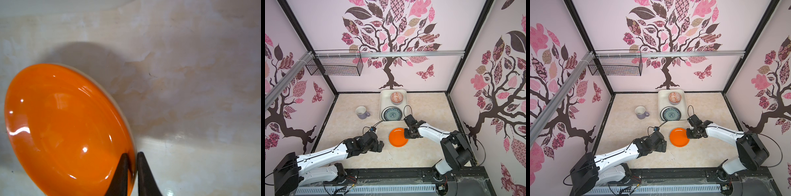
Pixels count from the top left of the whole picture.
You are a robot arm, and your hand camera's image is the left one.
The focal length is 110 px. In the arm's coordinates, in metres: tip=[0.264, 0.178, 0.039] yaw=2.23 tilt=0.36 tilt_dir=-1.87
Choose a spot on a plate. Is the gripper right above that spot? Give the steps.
Plate: at (67, 131)
Where the gripper would land: (137, 139)
Error right in the picture ≈ -0.073 m
Error up in the picture ≈ 0.010 m
Picture right, in the arm's axes = (cos(yaw), sin(yaw)) = (cos(2.23), sin(2.23)) = (-0.612, 0.790)
Picture up, in the arm's axes = (-sin(yaw), cos(yaw)) = (-0.790, -0.612)
Move = error right × picture right + error up × picture up = -0.073 × (-0.612, 0.790) + 0.010 × (-0.790, -0.612) = (0.037, -0.064) m
New position = tip + move = (0.264, 0.178) + (0.037, -0.064) = (0.301, 0.114) m
Length of the move = √(0.037² + (-0.064)²) = 0.074 m
Lined up (within 0.02 m)? 0.074 ≥ 0.02, so no
